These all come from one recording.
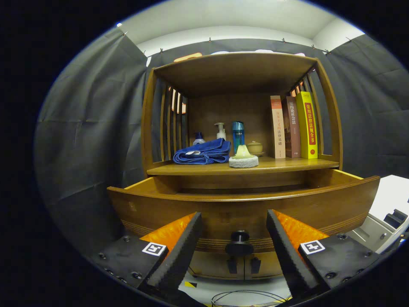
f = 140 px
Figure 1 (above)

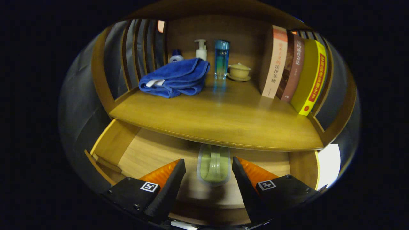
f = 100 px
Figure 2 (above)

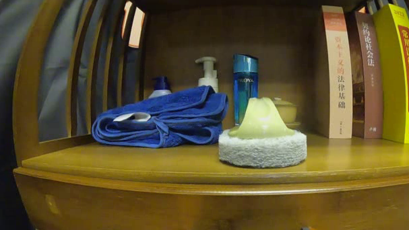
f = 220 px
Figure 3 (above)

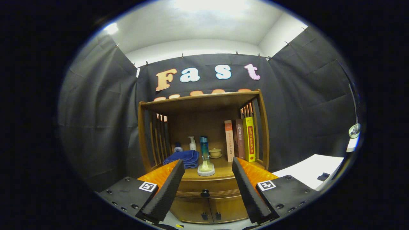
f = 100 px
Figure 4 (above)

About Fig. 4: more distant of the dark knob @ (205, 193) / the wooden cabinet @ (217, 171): The wooden cabinet.
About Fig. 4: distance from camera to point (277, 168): 96.1 centimetres.
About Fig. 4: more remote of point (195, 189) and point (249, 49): Point (249, 49).
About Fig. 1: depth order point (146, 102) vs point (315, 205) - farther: Point (146, 102).
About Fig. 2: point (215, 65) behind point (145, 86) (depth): 9.8 centimetres.
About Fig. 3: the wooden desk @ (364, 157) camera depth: 16.3 centimetres.
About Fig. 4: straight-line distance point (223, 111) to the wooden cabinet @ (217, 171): 50.5 centimetres.
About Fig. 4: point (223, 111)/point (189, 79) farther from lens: Point (189, 79).
